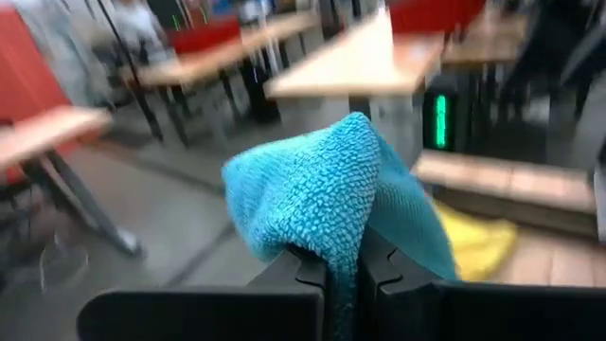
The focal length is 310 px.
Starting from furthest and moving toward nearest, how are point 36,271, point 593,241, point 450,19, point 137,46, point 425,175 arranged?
point 137,46
point 36,271
point 450,19
point 425,175
point 593,241

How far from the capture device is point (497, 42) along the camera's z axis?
56.44 inches

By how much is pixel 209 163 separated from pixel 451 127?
2131 millimetres

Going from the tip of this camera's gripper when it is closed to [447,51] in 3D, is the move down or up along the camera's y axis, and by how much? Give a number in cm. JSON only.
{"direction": "up", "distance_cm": 61.3}

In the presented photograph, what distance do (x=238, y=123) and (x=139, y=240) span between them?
1.85 m

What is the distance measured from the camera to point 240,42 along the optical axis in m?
3.21

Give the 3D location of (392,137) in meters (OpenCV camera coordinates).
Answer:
(0.744, -0.299, 2.608)

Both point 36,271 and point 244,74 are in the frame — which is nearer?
point 36,271

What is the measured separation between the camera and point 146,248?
83.24 inches

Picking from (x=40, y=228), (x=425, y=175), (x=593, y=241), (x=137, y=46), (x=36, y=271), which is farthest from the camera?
(x=137, y=46)

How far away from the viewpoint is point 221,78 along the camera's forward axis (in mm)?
3641

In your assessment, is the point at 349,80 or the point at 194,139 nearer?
the point at 349,80

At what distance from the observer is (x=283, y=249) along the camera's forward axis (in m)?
0.08

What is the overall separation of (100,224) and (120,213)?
16.88 inches

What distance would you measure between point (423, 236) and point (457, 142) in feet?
7.29

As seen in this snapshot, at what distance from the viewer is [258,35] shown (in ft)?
11.03

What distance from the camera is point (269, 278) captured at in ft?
0.20

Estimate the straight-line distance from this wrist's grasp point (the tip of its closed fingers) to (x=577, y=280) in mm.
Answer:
519

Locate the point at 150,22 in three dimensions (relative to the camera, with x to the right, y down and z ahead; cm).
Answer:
(-159.9, -155.5, 313.4)

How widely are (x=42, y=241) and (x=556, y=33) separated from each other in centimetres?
323.8

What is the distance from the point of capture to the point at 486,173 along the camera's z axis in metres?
0.66

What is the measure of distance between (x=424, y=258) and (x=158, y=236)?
2408 mm

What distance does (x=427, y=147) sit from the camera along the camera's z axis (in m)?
2.29

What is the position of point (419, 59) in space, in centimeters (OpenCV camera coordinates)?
(56.1, -55.6, 149.0)

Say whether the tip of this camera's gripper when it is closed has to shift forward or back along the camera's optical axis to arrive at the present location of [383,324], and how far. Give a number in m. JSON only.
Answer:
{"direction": "back", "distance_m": 0.052}

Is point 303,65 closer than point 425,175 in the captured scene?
No

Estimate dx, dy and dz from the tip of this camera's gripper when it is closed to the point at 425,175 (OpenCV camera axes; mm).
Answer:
(260, -13, 577)
